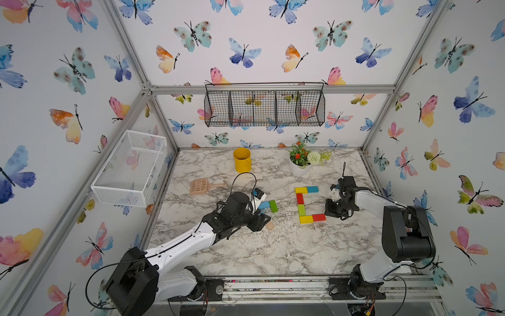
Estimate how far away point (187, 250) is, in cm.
49.7
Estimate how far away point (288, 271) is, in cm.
80.3
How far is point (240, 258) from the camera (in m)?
0.834
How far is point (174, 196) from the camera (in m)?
1.020
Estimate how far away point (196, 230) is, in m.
0.539
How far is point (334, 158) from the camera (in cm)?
118.7
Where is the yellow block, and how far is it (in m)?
(303, 220), 0.931 m
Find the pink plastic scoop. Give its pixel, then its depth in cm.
(198, 186), 103.7 cm
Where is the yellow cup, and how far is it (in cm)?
(242, 157), 104.3 cm
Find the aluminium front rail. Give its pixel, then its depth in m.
(409, 289), 0.768 m
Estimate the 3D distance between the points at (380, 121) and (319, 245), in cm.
74.2
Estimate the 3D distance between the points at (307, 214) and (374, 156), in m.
0.583
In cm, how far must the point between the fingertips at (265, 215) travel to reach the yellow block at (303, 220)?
22.4
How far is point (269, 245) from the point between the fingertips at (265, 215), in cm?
15.6
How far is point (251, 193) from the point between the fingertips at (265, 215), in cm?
16.1
